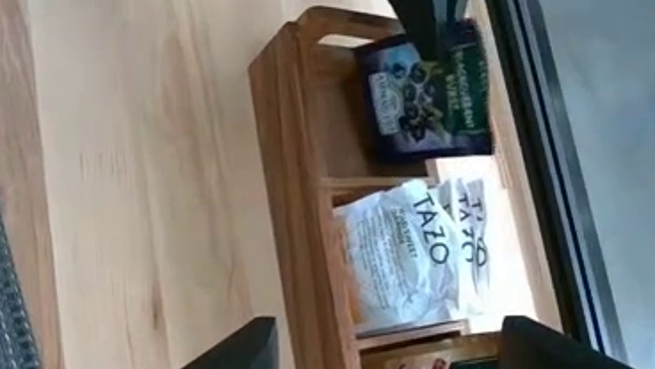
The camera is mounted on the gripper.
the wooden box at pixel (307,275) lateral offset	1 in left.
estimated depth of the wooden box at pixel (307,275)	11 in.
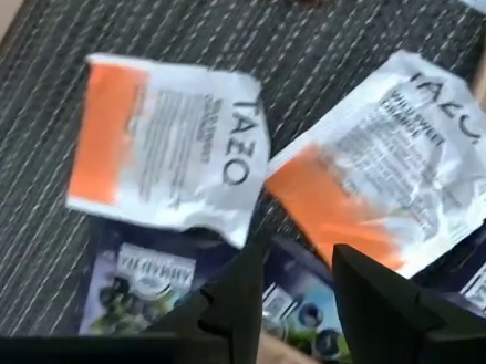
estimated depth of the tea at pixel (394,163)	5 in.
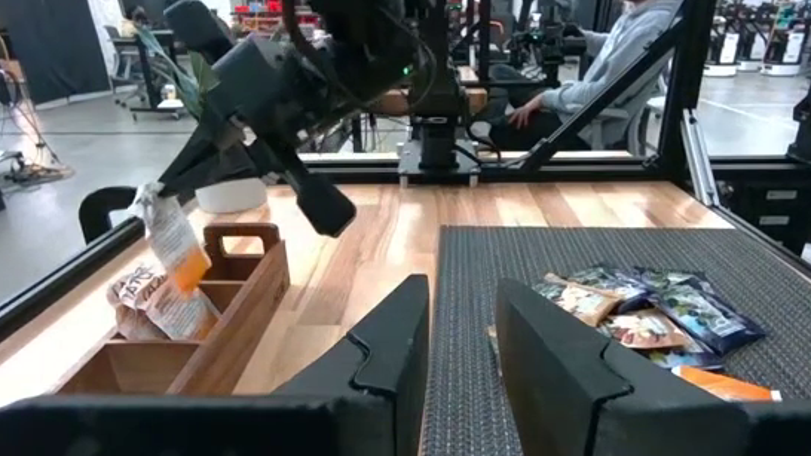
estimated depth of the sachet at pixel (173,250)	13 in.
